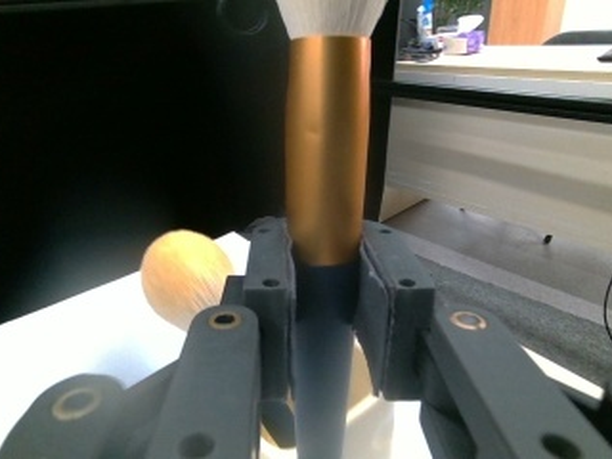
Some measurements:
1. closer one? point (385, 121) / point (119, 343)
point (119, 343)
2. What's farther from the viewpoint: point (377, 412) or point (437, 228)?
point (437, 228)
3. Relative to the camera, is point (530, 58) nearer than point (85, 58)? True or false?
False.
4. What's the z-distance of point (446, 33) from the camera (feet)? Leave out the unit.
5.5
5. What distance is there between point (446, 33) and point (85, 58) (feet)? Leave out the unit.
4.8
